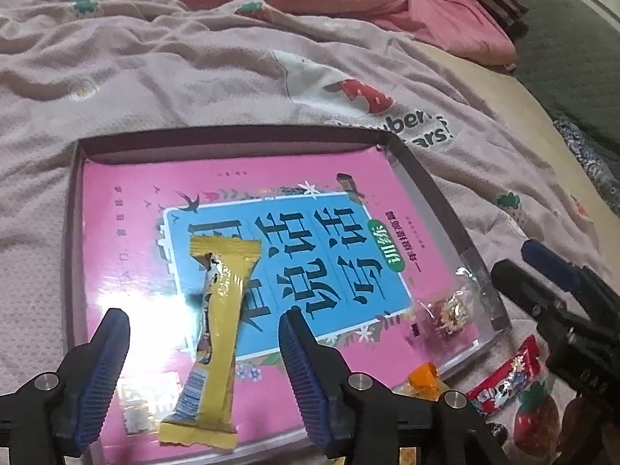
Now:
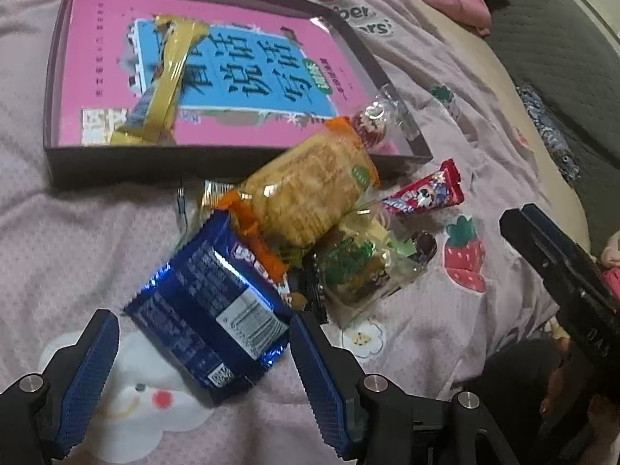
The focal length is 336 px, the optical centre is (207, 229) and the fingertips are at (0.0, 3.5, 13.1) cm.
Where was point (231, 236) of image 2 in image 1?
out of view
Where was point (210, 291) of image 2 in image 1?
out of view
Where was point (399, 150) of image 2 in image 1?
[482, 335]
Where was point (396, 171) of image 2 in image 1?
[475, 358]
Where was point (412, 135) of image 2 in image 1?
[493, 307]
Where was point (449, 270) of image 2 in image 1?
[517, 441]
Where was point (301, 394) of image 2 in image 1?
out of view
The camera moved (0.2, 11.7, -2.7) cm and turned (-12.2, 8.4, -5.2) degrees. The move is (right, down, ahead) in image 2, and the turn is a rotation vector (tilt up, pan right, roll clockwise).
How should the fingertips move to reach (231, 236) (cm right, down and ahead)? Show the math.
Same point in image 1: out of view, so can't triangulate
Estimated depth ≈ 15.5 cm
Right of the camera = (x - centre x) * depth / focal length = (231 - 207) * 15.5 / 336 = 1.1 cm
Down from the camera = (y - centre y) * depth / focal length = (236 - 229) * 15.5 / 336 = 0.3 cm
From the fingertips = (right, down, depth) - fingertips = (1.1, 0.3, 15.5) - (0.0, 3.5, 13.1) = (1.1, -3.2, 2.4) cm
If I closed now, would that point be between the fingertips? no
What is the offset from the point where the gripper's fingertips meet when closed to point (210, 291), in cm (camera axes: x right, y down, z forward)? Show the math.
Same point in image 1: out of view, so can't triangulate
Estimated depth ≈ 14.2 cm
Right of the camera = (x - centre x) * depth / focal length = (210 - 207) * 14.2 / 336 = 0.1 cm
Down from the camera = (y - centre y) * depth / focal length = (291 - 229) * 14.2 / 336 = 2.6 cm
From the fingertips = (right, down, depth) - fingertips = (0.1, 2.6, 14.2) - (0.0, 3.5, 13.1) = (0.1, -0.9, 1.1) cm
If I closed now, would that point be between the fingertips? maybe
